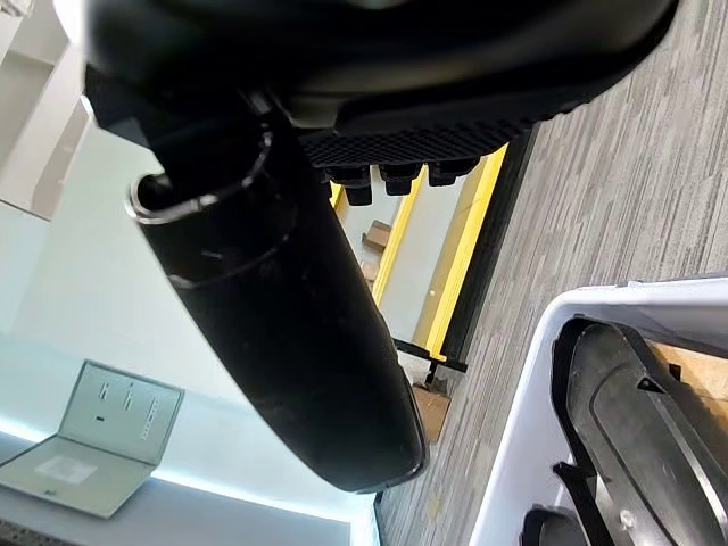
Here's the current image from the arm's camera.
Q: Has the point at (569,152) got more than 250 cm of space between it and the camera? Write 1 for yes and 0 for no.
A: 0
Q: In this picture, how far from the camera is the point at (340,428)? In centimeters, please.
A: 8.4 cm
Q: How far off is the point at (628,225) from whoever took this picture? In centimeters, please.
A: 97.8 cm
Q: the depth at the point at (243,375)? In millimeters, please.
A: 73 mm
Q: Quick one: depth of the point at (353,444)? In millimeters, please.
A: 89 mm
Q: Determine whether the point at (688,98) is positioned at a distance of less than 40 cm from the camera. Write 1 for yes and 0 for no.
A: 0
